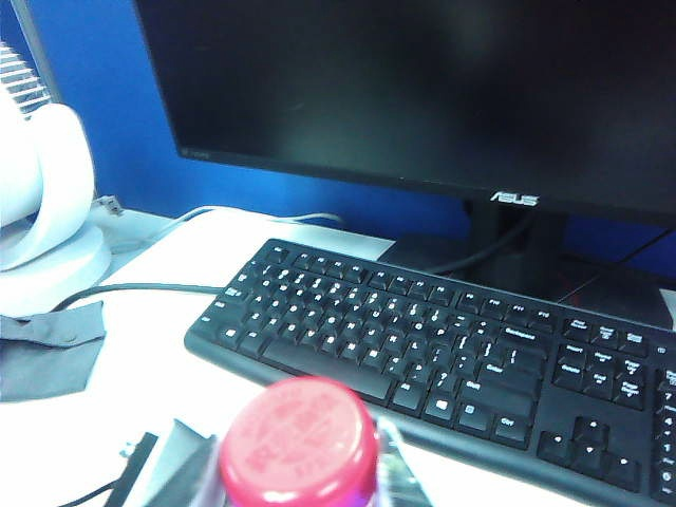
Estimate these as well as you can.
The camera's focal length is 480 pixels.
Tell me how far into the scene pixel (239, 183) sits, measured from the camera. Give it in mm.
641 mm
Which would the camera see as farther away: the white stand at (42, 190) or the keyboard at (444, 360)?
the white stand
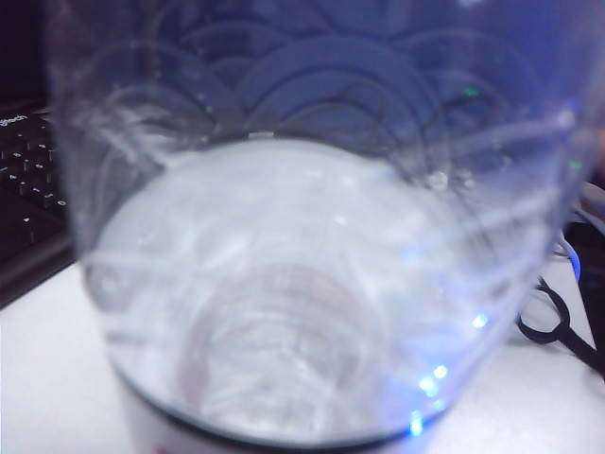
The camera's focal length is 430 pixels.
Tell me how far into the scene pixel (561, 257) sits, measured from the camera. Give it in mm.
306 mm
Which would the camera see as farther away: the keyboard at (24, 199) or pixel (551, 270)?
pixel (551, 270)
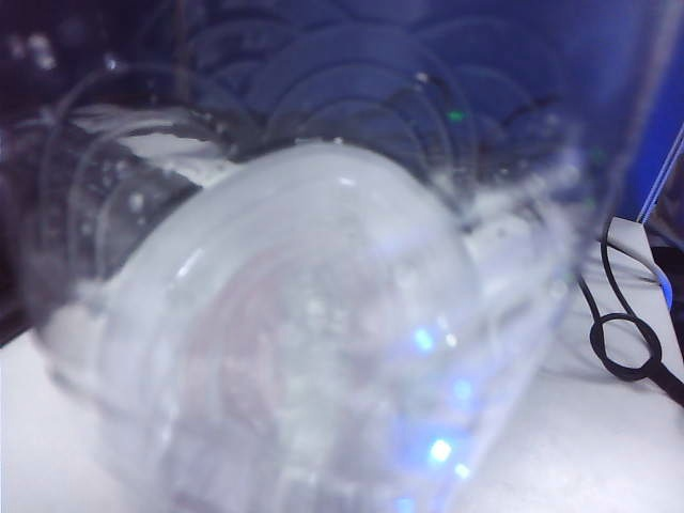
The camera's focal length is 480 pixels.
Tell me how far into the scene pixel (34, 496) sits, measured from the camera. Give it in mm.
147 mm
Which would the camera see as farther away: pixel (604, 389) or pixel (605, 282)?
pixel (605, 282)
